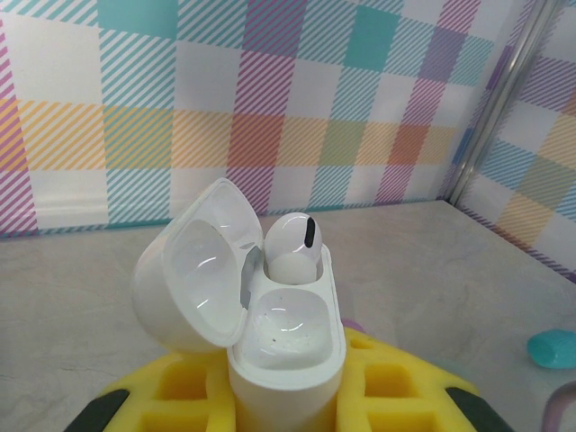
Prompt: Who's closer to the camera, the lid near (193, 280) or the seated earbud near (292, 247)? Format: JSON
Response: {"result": "lid"}

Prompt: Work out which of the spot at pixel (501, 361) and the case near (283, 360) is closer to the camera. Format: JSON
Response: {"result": "case near (283, 360)"}

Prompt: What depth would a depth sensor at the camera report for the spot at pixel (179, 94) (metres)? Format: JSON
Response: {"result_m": 0.478}

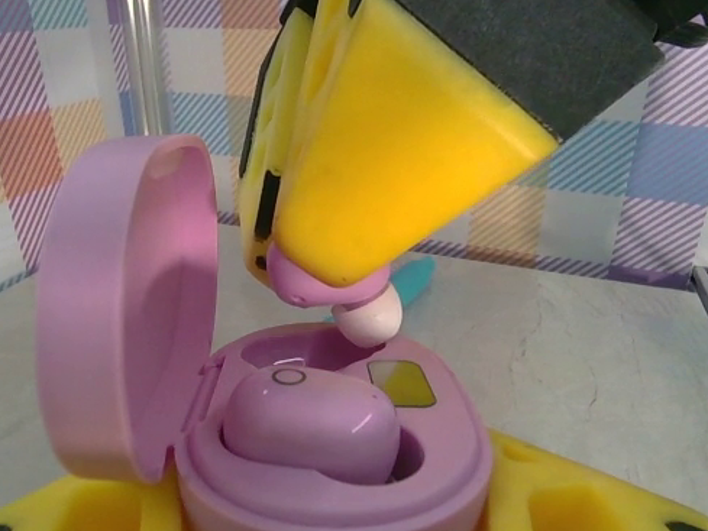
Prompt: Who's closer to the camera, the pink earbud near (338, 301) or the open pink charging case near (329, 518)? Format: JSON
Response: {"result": "open pink charging case"}

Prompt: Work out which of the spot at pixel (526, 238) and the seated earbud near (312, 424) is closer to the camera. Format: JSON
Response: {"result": "seated earbud near (312, 424)"}

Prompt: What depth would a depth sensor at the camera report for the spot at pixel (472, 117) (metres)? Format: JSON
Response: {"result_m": 0.075}

